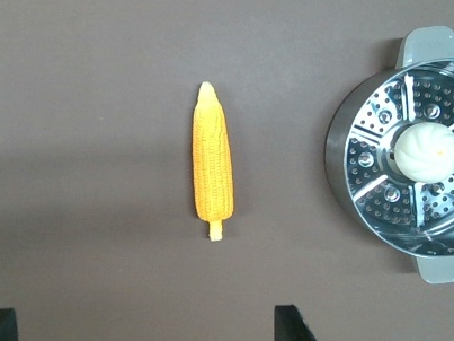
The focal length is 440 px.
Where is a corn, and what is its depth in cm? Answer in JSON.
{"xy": [212, 155], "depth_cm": 54.6}
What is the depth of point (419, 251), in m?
0.532
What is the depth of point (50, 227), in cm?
61.4
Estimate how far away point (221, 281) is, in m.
0.612
